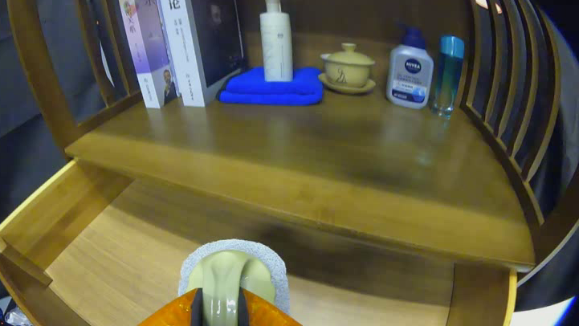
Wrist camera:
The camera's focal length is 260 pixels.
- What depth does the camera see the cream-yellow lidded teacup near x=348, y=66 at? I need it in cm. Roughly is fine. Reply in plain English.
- Depth: 34 centimetres.
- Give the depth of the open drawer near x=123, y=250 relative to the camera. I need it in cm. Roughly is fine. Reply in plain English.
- It's about 25 centimetres away.
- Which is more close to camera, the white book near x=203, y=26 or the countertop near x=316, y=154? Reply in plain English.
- It's the countertop.
